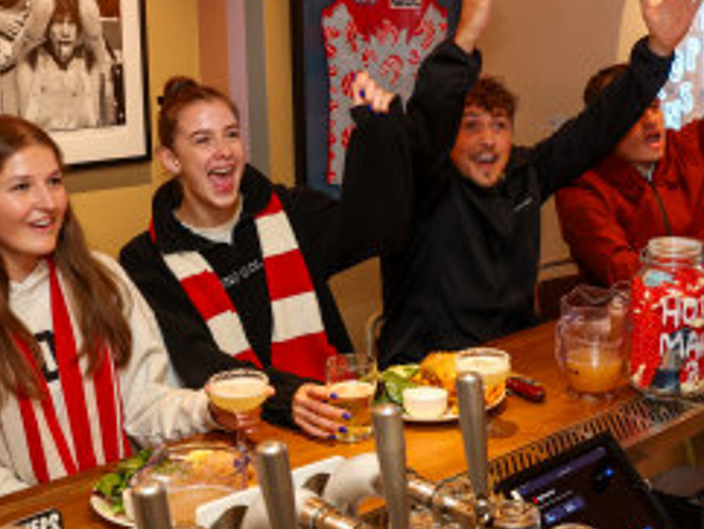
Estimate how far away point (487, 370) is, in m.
2.126
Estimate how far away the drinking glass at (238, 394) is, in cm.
194.1
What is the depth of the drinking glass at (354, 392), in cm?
218.0
